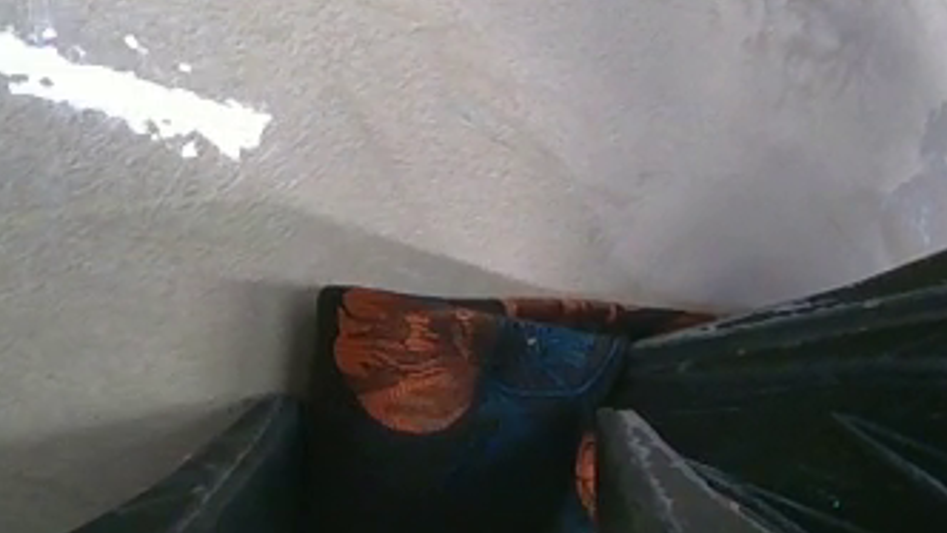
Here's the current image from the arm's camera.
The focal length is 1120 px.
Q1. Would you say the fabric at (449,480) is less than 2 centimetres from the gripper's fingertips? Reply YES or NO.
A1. YES

